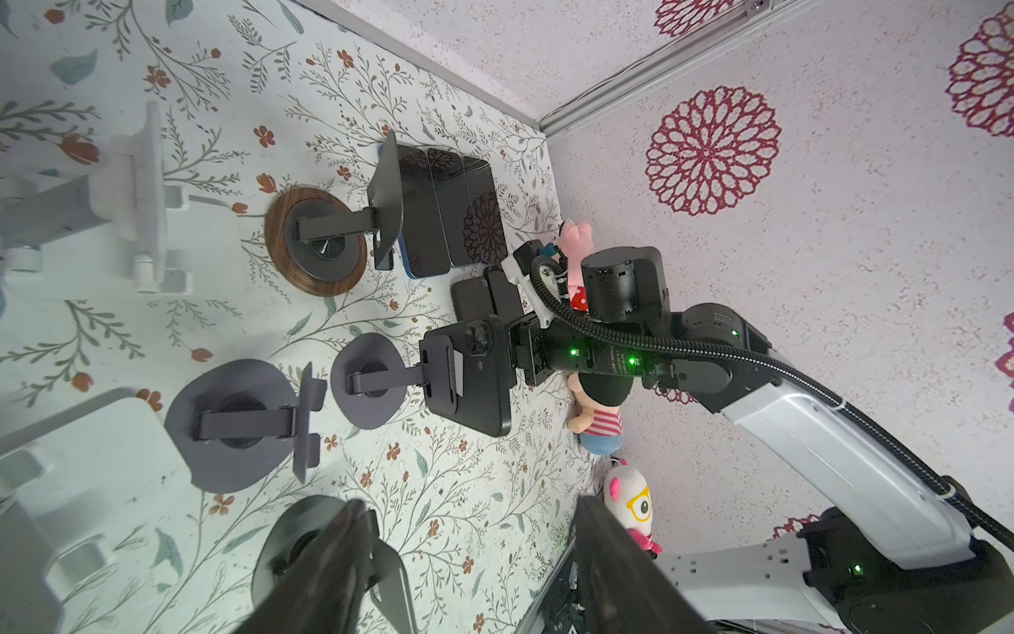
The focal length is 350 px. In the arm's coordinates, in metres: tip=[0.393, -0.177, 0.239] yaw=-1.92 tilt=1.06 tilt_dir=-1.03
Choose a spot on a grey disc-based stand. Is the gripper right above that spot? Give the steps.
Grey disc-based stand: pixel (237, 419)
Spot straight below the gripper: (215, 461)
Offset right in the picture ~ 0.000 m
Offset up in the picture ~ 0.026 m
Picture right, in the arm's axes = (cos(yaw), sin(yaw)) = (cos(-1.92), sin(-1.92)) = (-0.342, -0.940)
Picture up, in the arm's axes = (-sin(yaw), cos(yaw)) = (0.940, -0.342)
Move = offset right * picture right + offset up * picture up = 0.000 * (-0.342, -0.940) + 0.026 * (0.940, -0.342) = (0.024, -0.009) m
Target = tip + move = (0.393, -0.177) + (0.024, -0.009) = (0.417, -0.186) m
Length of the move = sqrt(0.024**2 + (-0.009)**2) = 0.026 m
Lined up (within 0.02 m)? 0.026 >= 0.02, so no
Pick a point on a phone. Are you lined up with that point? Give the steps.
Phone: pixel (420, 241)
Spot straight below the gripper: (215, 461)
Offset right in the picture ~ 0.166 m
Offset up in the picture ~ 0.216 m
Picture right, in the arm's axes = (cos(yaw), sin(yaw)) = (cos(-1.92), sin(-1.92)) = (-0.342, -0.940)
Picture up, in the arm's axes = (-sin(yaw), cos(yaw)) = (0.940, -0.342)
Move = offset right * picture right + offset up * picture up = 0.166 * (-0.342, -0.940) + 0.216 * (0.940, -0.342) = (0.146, -0.230) m
Target = tip + move = (0.393, -0.177) + (0.146, -0.230) = (0.539, -0.407) m
Length of the move = sqrt(0.146**2 + (-0.230)**2) = 0.272 m
Lined up (within 0.02 m)? 0.272 >= 0.02, so no
